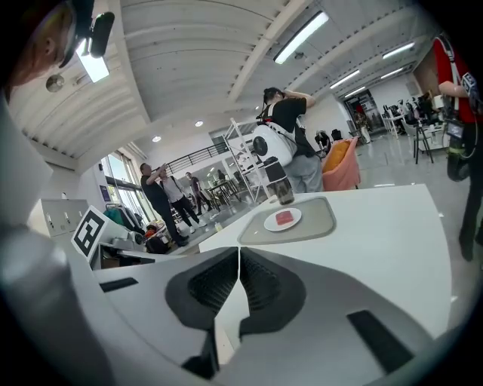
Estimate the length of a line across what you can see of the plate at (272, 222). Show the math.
Real span: about 15.5 cm
Edge pixels: (265, 226), (301, 212)
Apparent span = sqrt((301 - 265)^2 + (226 - 212)^2) = 39 px
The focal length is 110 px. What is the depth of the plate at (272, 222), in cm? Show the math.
Distance from the camera = focal length * real span / apparent span = 110 * 15.5 / 39 = 43.7 cm
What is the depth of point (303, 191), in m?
1.147
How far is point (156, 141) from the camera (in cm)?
411.3
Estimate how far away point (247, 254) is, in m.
0.096
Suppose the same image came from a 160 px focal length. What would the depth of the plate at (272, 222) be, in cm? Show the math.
Distance from the camera = focal length * real span / apparent span = 160 * 15.5 / 39 = 63.6 cm
